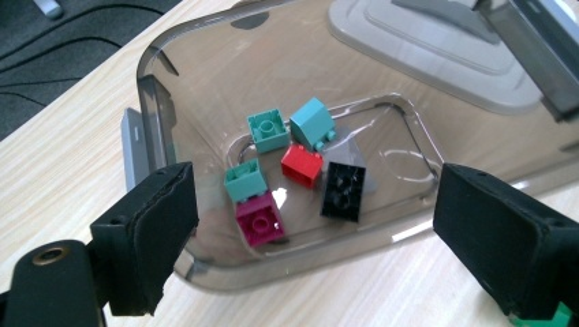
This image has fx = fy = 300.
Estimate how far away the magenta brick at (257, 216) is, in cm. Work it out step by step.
Real span ~ 3.8 cm
Endpoints: (250, 198), (268, 240)
Span in pixels = sqrt((268 - 250)**2 + (240 - 198)**2) = 46 px
Depth = focal length * real span / span in pixels = 300 * 3.8 / 46 = 24.8 cm
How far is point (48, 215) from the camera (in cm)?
28.1
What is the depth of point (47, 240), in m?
0.27
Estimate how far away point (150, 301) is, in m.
0.07
